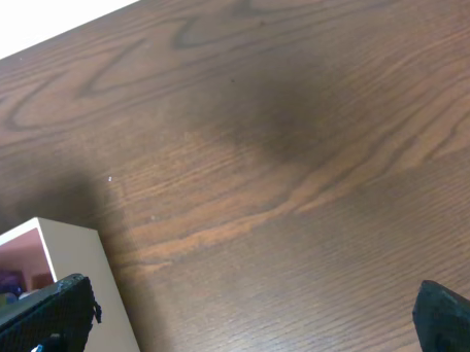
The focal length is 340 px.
Is the box located at (47,248) located at the right of the gripper, in this picture? Yes or no? no
Would the gripper still be short of the box located at (47,248) after advancing 8 centimeters in the direction it points? Yes or no? yes
